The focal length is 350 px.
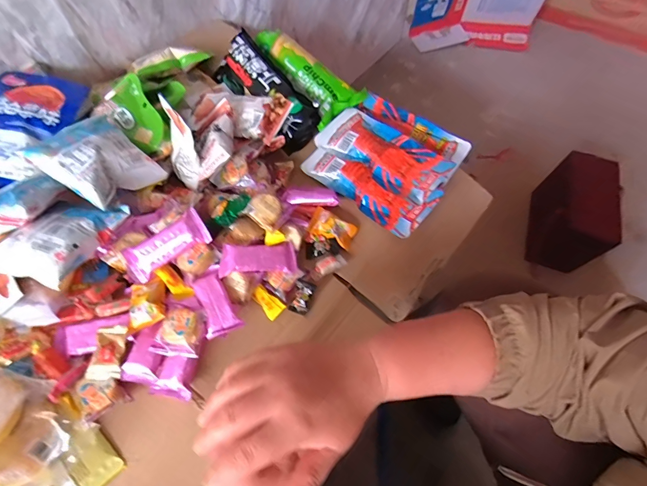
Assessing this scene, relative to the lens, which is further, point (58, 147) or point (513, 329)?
point (58, 147)

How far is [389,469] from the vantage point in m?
0.74

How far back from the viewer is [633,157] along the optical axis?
1376 mm

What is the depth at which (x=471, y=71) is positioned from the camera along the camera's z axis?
146.9 cm

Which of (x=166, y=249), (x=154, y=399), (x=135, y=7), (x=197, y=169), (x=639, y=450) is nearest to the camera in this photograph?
(x=639, y=450)

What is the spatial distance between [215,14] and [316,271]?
57.7 centimetres

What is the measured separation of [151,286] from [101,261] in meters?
0.09

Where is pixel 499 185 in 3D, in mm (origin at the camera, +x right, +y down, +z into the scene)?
(633, -207, 1283)

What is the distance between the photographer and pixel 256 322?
0.45 metres

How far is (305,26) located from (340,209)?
25.39 inches

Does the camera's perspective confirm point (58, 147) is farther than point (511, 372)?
Yes

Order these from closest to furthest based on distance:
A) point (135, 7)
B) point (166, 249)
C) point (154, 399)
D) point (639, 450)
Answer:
point (639, 450)
point (154, 399)
point (166, 249)
point (135, 7)

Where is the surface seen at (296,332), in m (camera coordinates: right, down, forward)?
(-0.035, 0.114, 0.445)

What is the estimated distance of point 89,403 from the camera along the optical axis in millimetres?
357

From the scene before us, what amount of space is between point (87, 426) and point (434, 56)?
156.6 cm

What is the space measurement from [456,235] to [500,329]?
9.05 inches

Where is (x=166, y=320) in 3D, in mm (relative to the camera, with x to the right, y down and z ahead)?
(-177, 87, 391)

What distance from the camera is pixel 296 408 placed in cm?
26.7

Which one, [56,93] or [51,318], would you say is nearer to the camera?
[51,318]

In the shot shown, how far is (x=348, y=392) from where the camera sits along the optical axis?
0.954ft

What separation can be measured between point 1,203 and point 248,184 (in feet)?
0.85

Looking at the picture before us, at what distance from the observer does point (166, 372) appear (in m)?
0.38

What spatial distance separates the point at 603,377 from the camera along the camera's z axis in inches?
10.99
